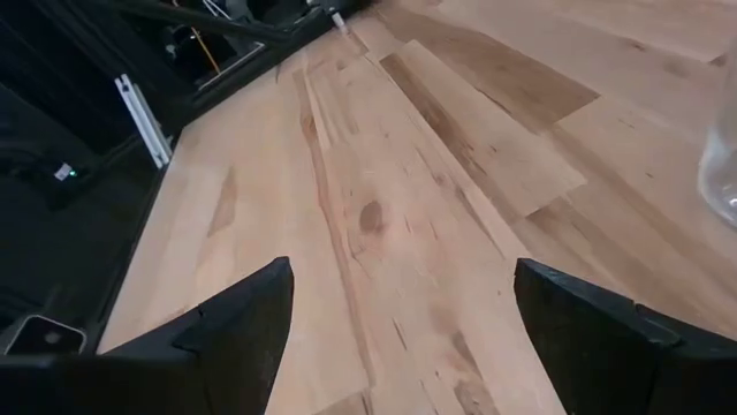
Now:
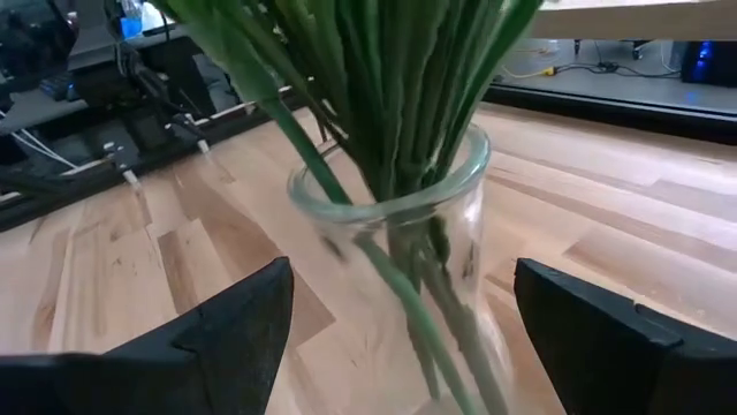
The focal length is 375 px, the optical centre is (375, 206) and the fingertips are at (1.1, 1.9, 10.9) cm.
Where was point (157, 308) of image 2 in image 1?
[399, 110]
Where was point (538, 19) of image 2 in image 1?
out of view
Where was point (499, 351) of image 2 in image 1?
out of view
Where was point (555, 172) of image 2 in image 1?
out of view
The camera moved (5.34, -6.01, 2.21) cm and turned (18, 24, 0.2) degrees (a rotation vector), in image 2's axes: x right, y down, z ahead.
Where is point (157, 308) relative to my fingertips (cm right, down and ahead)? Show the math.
Same point in image 1: (399, 110)
Lens distortion: small
With the camera's turn undone = (399, 110) rotated by (-18, -24, -0.2) degrees = (236, 230)
Shift in x = 236 − 157 = 79 px
Pixels from centre = 236 − 375 = -139 px
Depth = (focal length × move right − pixels from centre × move ahead) / shift = (375 × 5.34 − (-139) × 2.21) / 79 = (2002.5 − (-307.19)) / 79 = 2309.69 / 79 = 29.2 cm
Right of the camera ≈ -17.2 cm
Down from the camera ≈ 8.0 cm
From the fingertips = (right, down, depth) − fingertips = (-17.2, 8.0, 29.2) − (1.1, 1.9, 10.9) = (-18.3, 6.1, 18.3) cm
Would closing now pinch that exact spot? no
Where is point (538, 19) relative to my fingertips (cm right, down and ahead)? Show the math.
Same point in image 1: out of view, so can't triangulate
Depth ≈ 16.0 cm
Right of the camera = (x − centre x) × depth / focal length = (538 − 375) × 16.0 / 375 = 7.0 cm
Down from the camera = (y − centre y) × depth / focal length = (19 − 206) × 16.0 / 375 = -8.0 cm
From the fingertips = (right, down, depth) − fingertips = (7.0, -8.0, 16.0) − (1.1, 1.9, 10.9) = (5.9, -9.9, 5.1) cm
Would closing now pinch that exact spot? no
